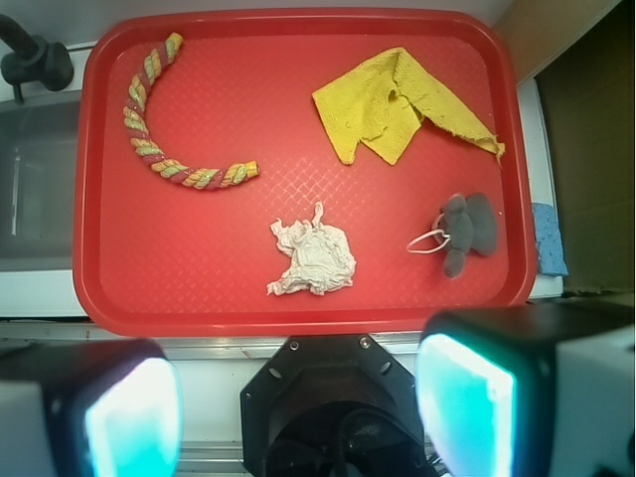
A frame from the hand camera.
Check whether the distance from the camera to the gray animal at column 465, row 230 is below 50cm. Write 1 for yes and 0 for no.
1
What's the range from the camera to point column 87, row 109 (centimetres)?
around 30.0cm
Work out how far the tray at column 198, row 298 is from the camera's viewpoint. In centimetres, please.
around 29.4cm
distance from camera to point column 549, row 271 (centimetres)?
around 29.0cm
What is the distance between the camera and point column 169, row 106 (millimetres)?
around 310mm
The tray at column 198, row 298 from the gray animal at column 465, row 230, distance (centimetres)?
around 23.7cm
